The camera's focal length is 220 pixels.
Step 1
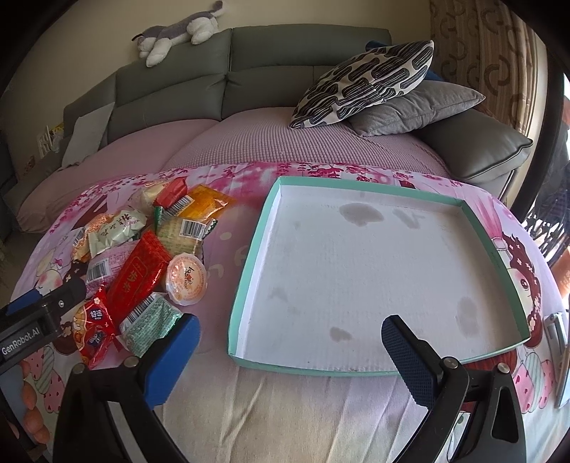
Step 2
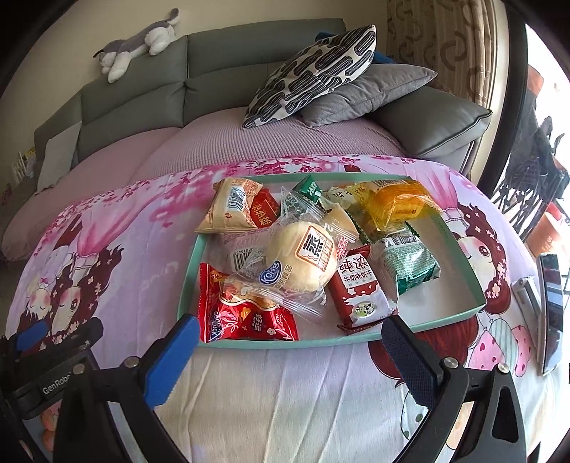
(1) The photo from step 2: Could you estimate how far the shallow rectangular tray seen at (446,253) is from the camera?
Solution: 21.5cm
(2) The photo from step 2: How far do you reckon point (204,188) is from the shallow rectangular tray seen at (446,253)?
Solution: 36.6cm
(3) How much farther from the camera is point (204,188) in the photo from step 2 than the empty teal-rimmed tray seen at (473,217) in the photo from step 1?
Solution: 10.2cm
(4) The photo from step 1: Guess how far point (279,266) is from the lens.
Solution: 21.4cm
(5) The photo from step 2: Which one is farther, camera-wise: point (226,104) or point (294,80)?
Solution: point (226,104)
